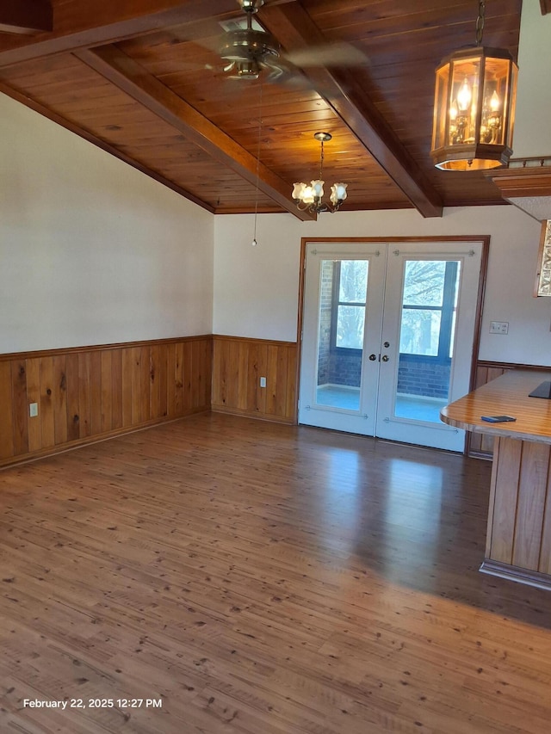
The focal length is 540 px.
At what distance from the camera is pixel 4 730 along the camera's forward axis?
1824 millimetres

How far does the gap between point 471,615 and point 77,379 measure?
368 cm

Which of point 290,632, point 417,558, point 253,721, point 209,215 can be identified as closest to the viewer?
point 253,721

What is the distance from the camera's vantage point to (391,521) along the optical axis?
141 inches

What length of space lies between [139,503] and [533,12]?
3597 millimetres

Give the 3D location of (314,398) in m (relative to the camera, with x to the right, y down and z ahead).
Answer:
(0.43, 0.35, 5.89)

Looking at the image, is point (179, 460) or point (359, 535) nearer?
point (359, 535)

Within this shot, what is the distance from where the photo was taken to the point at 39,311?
440 cm

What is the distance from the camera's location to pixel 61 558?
9.68 ft

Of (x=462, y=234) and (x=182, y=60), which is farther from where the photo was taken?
(x=462, y=234)

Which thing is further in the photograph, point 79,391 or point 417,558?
point 79,391

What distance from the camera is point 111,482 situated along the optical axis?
4.11 m

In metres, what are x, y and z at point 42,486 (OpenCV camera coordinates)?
(-1.71, 0.88, 3.97)

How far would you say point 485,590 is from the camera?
2795 millimetres

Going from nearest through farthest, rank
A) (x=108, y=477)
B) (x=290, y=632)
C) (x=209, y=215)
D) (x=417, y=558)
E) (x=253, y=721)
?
(x=253, y=721) < (x=290, y=632) < (x=417, y=558) < (x=108, y=477) < (x=209, y=215)

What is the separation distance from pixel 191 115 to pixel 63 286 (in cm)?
178

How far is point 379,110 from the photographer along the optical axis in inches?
140

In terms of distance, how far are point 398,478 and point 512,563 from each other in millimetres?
1522

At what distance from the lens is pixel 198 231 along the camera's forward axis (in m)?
6.06

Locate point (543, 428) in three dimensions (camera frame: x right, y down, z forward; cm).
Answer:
(126, 29, 254)

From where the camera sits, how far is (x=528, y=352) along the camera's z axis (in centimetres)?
476

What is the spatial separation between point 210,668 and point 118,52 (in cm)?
335

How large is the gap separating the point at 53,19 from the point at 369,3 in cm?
171
